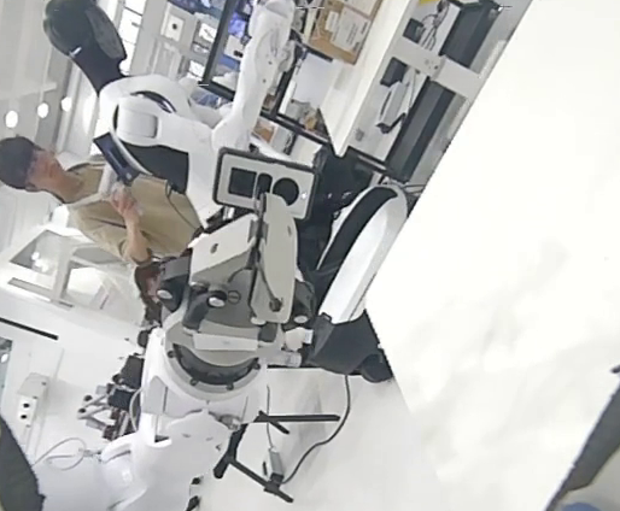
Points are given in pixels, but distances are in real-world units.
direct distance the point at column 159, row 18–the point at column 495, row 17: 3.71 m.
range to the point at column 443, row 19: 2.43 m.
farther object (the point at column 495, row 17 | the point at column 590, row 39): The point at column 495, row 17.
